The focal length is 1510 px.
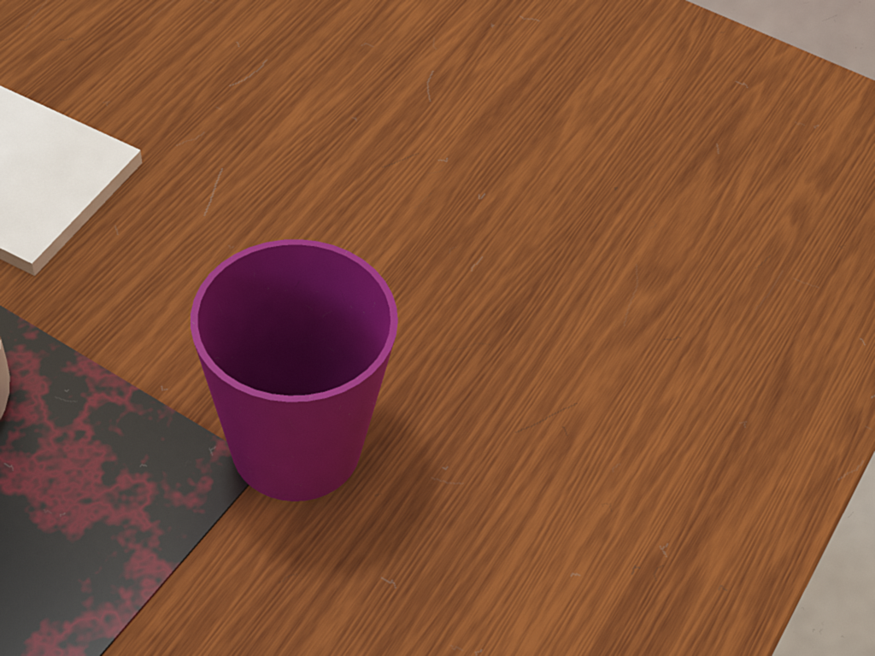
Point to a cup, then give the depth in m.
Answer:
(294, 348), 0.695 m

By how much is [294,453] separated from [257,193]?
20.6 centimetres

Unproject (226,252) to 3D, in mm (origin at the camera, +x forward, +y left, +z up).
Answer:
(776, 108, 39)

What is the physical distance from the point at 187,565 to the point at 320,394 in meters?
0.12

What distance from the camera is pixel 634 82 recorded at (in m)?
0.88

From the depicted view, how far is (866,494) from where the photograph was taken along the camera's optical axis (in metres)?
1.82

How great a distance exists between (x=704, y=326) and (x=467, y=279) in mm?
123

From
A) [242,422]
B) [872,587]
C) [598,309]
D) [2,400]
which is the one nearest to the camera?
[242,422]

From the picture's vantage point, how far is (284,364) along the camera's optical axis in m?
0.70

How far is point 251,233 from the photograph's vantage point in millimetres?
785

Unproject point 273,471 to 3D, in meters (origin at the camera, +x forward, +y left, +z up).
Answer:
(0.660, 0.072, -0.063)

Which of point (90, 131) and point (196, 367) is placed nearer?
point (196, 367)

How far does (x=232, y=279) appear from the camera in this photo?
2.128 ft

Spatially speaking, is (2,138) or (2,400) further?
(2,138)

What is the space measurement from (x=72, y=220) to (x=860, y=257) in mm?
413

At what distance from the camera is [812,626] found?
170.4 cm

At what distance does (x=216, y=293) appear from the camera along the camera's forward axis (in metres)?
0.64

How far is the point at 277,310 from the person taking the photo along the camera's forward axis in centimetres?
67.6
